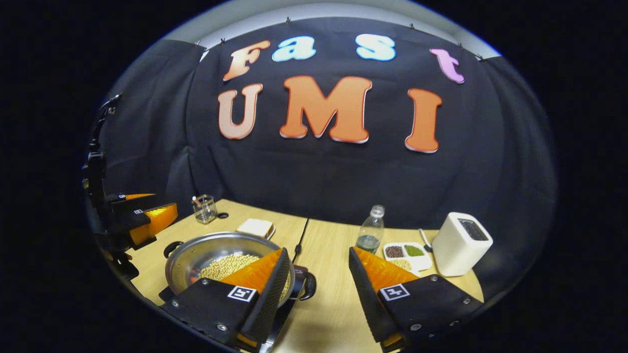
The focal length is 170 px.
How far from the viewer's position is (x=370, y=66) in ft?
1.702

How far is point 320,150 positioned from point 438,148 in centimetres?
54.0

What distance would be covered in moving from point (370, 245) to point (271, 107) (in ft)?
2.274

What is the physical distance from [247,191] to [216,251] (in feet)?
1.664

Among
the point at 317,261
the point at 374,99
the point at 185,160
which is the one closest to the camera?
the point at 317,261

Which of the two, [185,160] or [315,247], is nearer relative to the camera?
[315,247]

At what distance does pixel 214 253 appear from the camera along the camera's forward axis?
291 millimetres

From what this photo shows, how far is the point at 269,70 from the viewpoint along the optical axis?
573 mm

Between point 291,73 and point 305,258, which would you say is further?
point 291,73

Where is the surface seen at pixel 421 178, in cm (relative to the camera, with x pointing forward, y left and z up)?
(60.0, -48.0, -0.5)

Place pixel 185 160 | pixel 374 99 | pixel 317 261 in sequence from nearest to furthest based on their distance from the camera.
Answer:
pixel 317 261, pixel 374 99, pixel 185 160

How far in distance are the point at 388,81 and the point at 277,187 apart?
760mm

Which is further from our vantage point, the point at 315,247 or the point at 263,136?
the point at 263,136

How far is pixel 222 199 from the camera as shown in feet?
2.708

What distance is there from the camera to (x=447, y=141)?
1.701 ft

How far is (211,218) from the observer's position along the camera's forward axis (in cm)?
54.0

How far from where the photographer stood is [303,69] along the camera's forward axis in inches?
22.01

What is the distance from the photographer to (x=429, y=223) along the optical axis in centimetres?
63.8

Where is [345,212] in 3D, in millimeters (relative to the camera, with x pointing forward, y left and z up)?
(721, -146, -189)

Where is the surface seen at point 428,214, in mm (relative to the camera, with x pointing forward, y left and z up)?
(628, -570, -212)

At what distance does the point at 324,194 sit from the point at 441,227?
52.1cm

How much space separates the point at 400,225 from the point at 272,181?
0.678 meters

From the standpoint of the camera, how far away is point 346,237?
548mm
